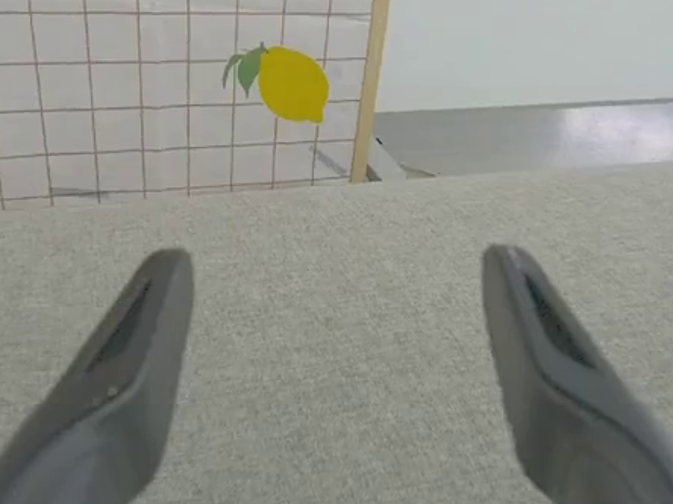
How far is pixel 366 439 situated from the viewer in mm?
191

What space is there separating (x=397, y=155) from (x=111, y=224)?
32.81 inches

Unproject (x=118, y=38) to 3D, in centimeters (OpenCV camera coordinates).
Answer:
(-21.7, -21.4, 72.6)

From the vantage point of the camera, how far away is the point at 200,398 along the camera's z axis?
197 millimetres

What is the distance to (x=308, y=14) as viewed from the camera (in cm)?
77.2

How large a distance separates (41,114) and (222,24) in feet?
0.68

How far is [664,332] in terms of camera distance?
24.6cm

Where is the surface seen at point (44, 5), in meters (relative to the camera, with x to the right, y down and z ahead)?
(-0.276, -0.235, 0.684)

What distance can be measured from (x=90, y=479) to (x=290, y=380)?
128 mm

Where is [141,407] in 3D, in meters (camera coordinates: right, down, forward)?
(-0.024, 0.019, 0.091)

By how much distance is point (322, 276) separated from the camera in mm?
250

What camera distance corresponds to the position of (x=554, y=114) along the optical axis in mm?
1285

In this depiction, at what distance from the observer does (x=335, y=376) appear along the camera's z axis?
0.691 feet

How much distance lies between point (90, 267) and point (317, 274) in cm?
7.6

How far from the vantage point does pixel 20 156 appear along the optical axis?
76.3cm

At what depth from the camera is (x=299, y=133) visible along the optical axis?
2.799 feet
